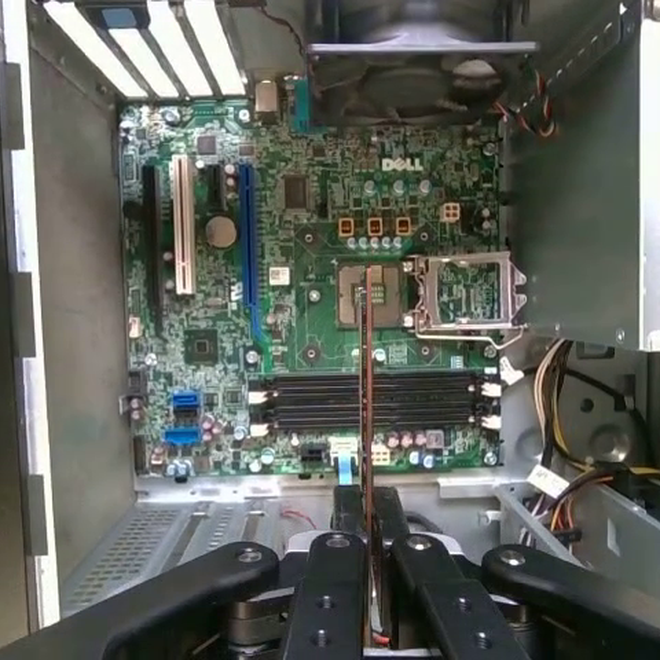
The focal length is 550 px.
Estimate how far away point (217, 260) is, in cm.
35.3
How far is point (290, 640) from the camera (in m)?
0.08
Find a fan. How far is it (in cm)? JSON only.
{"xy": [402, 61], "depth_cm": 22.4}
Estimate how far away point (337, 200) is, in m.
0.35
